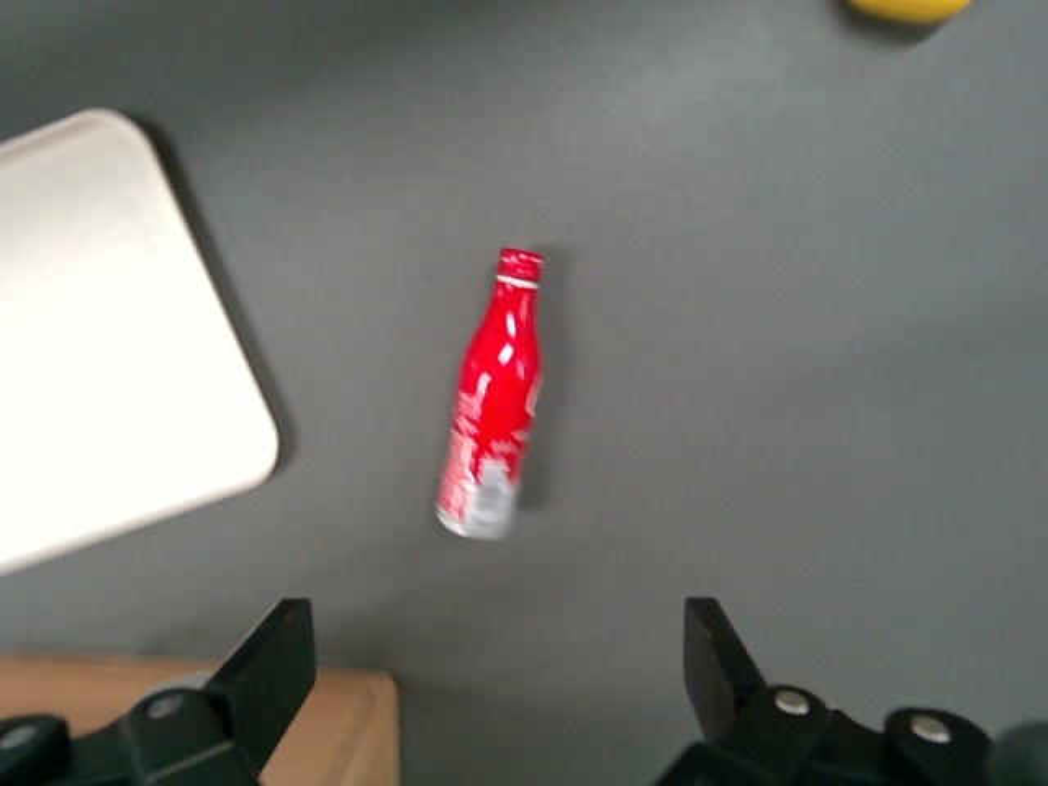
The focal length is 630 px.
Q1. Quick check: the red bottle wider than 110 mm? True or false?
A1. false

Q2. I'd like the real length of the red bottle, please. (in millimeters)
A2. 186 mm

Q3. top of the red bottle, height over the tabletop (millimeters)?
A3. 53 mm

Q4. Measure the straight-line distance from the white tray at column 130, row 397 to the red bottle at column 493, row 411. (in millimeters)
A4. 272 mm

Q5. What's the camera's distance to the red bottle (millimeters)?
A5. 395 mm

